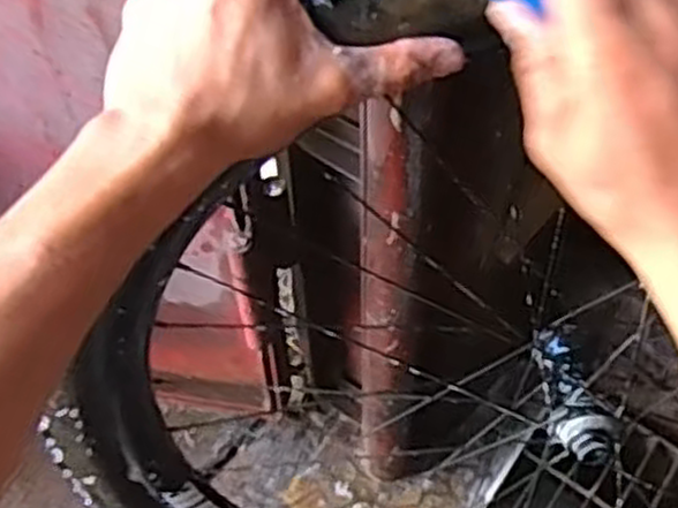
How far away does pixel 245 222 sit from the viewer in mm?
686

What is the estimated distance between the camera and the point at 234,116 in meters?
0.38

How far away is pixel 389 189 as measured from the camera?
22.17 inches

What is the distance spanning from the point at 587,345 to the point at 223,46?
0.37 metres

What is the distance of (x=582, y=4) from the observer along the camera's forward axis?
1.032 feet

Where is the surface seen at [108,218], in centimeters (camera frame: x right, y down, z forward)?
(-8.7, -1.5, 35.2)

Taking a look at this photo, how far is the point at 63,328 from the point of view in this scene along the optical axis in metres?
0.35

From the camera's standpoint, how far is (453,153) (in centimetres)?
54.3

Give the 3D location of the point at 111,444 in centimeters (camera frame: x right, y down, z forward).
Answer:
(-14.9, 12.5, 61.8)

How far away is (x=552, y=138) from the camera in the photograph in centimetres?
34.8

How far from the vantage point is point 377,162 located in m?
0.55

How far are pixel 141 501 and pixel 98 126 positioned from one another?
37.4 cm

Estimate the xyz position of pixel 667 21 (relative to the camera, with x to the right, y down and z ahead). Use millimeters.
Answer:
(123, -87, 314)

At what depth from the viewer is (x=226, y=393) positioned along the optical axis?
100.3 cm

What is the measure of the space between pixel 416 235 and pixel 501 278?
0.13 m
